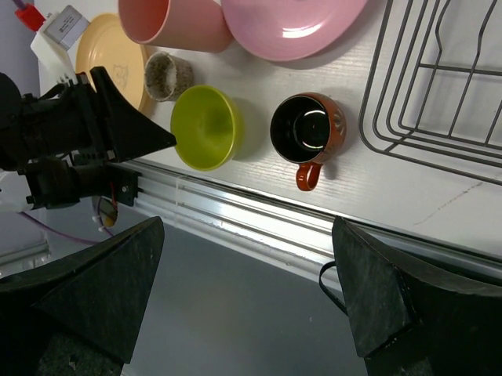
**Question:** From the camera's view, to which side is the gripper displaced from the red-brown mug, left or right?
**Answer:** Left

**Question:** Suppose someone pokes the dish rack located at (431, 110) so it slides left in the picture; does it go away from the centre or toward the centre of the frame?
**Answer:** Toward the centre

